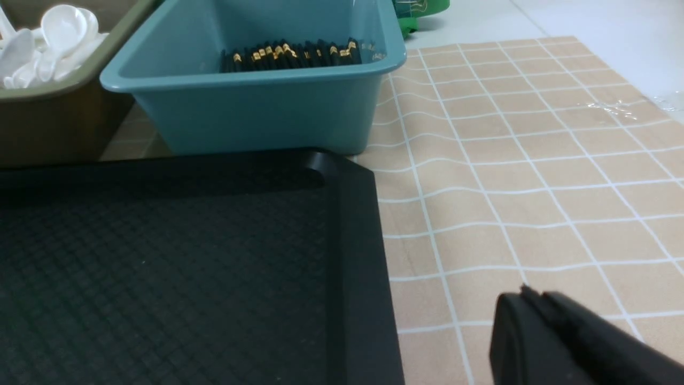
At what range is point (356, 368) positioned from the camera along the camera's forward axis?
0.23 m

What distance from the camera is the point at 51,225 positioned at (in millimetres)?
363

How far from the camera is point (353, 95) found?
14.37 inches

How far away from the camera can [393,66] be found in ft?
1.12

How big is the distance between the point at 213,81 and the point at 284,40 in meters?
0.28

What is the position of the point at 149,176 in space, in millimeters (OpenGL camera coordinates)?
(-166, 21, -398)

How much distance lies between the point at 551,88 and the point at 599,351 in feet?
1.53

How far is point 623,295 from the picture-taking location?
28.5 centimetres

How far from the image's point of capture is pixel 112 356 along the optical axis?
0.880 ft

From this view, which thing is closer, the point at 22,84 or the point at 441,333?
the point at 441,333

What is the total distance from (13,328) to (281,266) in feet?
0.53

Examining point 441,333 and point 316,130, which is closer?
point 441,333

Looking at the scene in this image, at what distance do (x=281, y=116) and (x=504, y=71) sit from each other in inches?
11.44

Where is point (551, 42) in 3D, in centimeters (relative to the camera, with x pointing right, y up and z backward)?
(24.5, 19.6, -60.0)

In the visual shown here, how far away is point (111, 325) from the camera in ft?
0.94

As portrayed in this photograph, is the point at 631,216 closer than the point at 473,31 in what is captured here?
Yes

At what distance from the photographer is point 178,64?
46.4cm

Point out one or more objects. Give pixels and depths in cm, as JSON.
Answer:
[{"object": "brown table", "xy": [508, 187], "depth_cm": 37.3}, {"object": "blue box", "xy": [256, 107], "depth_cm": 36.7}]
